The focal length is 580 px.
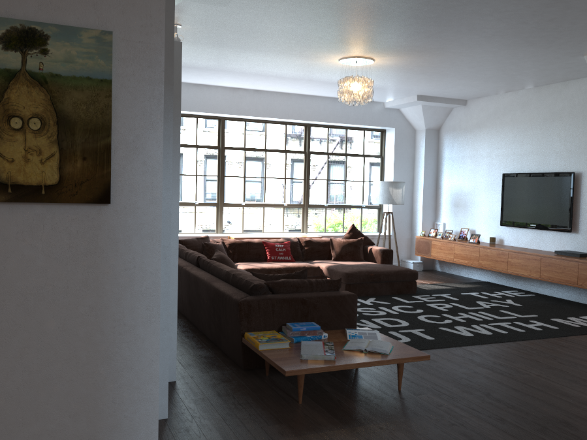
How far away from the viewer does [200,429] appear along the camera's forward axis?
3.37m

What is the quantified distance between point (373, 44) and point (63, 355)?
16.7 feet

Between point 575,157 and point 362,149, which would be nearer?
point 575,157

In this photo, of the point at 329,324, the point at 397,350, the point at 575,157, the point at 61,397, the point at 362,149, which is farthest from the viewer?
the point at 362,149

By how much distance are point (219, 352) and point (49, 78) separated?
340 cm

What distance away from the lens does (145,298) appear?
2143 millimetres

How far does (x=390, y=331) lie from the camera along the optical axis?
5790mm

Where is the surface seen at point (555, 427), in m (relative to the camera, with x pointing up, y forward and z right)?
(-1.27, 3.53, 1.60)

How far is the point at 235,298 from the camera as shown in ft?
14.7

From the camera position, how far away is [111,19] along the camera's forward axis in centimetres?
204

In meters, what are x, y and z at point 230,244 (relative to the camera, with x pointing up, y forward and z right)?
(-0.35, 8.34, -0.90)

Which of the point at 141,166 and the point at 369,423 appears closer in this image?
the point at 141,166

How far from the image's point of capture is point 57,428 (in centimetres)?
205

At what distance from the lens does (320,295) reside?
15.5ft

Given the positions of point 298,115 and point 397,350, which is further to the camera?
point 298,115

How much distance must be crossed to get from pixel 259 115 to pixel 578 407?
674cm

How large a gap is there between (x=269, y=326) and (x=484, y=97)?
6567 millimetres

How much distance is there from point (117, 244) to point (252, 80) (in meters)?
6.82

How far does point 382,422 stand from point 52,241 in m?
2.36

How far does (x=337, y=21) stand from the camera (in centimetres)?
543

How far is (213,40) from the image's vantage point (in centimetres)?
629

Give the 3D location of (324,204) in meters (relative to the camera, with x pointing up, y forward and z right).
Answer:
(0.27, 10.36, 0.55)

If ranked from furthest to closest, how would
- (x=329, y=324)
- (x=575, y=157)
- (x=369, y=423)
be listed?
1. (x=575, y=157)
2. (x=329, y=324)
3. (x=369, y=423)
